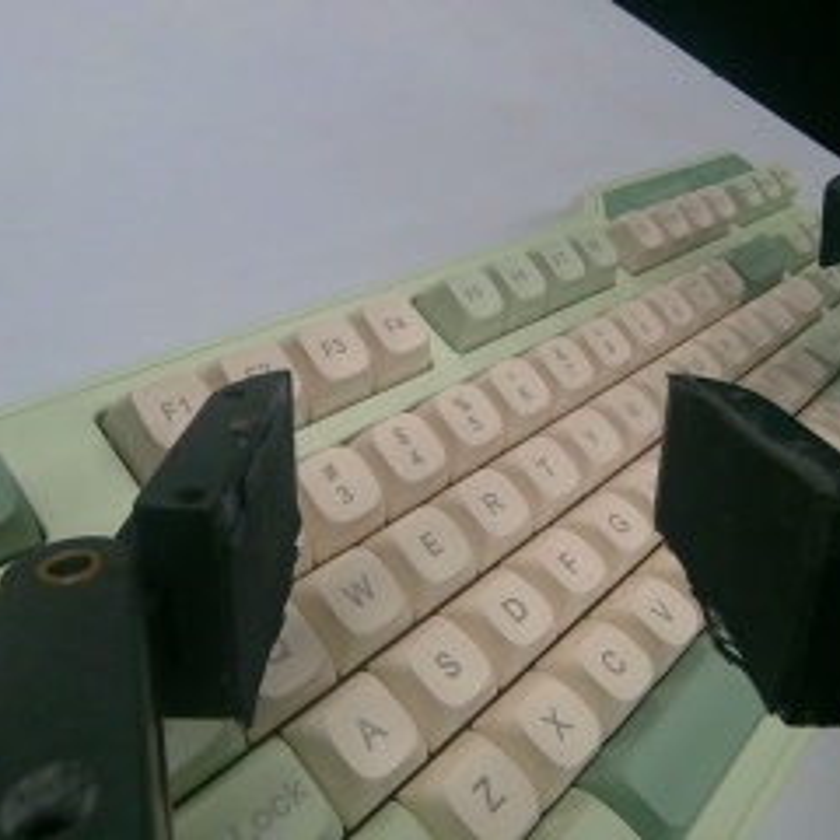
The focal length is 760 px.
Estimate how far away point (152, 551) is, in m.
0.073
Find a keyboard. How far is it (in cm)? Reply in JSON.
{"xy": [502, 698], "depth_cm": 13.4}
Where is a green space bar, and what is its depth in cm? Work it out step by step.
Pixel: (663, 761)
Opposite edges: (639, 709), (720, 775)
Apparent size = √((720 - 639)² + (775 - 709)²) = 104 px
Real size ≈ 1.8 cm
Distance from the camera = focal length × real size / apparent size = 760 × 1.8 / 104 = 13.2 cm
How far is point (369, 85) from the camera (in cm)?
33.8
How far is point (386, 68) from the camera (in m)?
0.355
